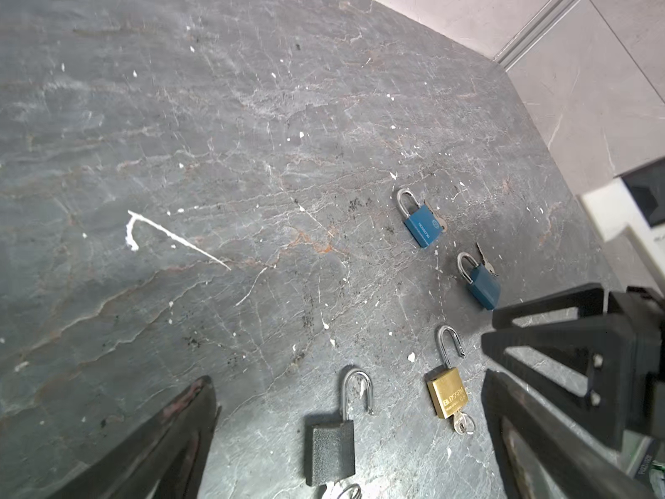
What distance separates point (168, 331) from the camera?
0.17 m

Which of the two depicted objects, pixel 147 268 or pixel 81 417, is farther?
pixel 147 268

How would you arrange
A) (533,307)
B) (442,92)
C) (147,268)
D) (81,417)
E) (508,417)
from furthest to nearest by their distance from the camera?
(442,92) → (533,307) → (147,268) → (81,417) → (508,417)

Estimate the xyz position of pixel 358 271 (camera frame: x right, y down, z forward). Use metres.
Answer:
(0.024, 0.017, 0.247)

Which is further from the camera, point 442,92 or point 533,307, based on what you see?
point 442,92

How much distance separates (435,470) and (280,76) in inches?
14.17

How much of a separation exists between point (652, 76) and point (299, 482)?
2.716ft

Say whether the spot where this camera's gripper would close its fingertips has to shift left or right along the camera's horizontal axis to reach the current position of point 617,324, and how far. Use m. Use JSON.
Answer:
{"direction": "right", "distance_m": 0.148}

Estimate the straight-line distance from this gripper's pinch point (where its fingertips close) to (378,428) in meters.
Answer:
0.14

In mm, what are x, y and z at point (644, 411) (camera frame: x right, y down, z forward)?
(164, 80, 138)

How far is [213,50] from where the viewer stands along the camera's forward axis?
26.1cm

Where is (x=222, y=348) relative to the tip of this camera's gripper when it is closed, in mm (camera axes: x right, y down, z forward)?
(-74, 11, 87)

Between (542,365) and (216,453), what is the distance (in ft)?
1.14

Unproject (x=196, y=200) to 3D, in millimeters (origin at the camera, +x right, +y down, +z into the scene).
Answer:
(-97, -33, 208)

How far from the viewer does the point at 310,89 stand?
11.91 inches

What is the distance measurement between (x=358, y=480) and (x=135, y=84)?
309 millimetres

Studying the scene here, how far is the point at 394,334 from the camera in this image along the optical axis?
0.24 metres

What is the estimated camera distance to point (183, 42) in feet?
0.82

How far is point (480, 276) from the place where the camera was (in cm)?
29.9

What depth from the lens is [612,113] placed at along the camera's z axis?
531 mm

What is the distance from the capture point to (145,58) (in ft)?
0.75

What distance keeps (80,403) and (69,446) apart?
17mm

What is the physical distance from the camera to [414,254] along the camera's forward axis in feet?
0.94

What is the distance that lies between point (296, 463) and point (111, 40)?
312mm

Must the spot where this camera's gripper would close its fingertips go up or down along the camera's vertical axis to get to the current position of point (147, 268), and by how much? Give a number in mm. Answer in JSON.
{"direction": "up", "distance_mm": 36}

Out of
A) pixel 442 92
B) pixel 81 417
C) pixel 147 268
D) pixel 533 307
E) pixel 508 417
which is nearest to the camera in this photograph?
pixel 508 417

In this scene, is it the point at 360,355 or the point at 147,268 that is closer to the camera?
the point at 147,268
